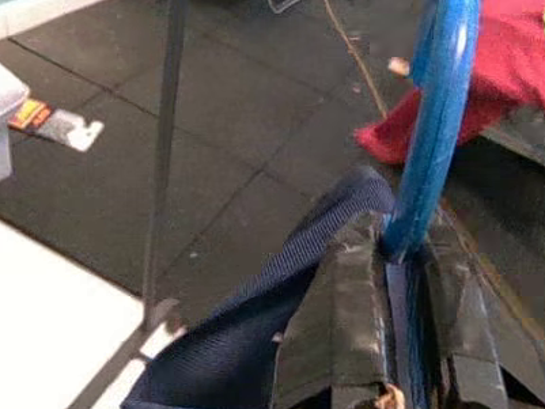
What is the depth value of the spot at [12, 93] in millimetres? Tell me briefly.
It's roughly 874 millimeters from the lens.
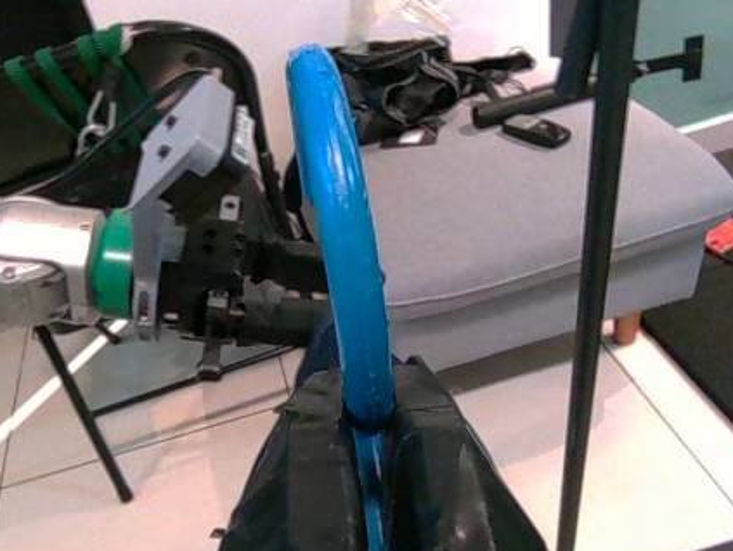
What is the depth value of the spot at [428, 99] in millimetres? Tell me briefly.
It's roughly 1122 millimeters from the lens.
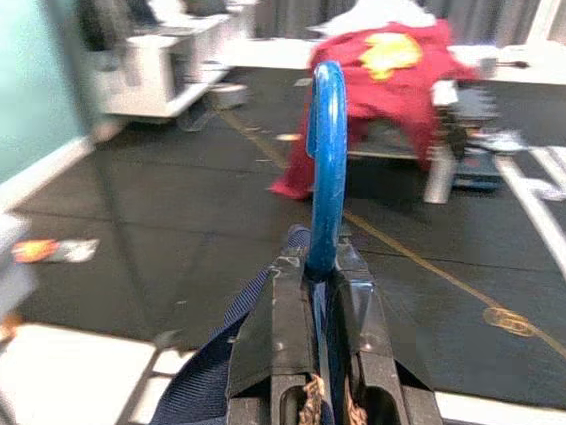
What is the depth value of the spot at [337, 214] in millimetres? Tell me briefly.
It's roughly 79 millimeters from the lens.
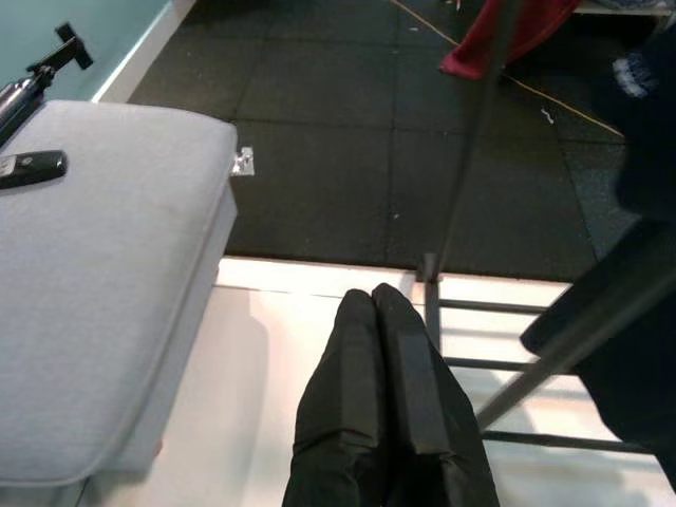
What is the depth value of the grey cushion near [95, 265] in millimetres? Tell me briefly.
It's roughly 477 millimeters from the lens.
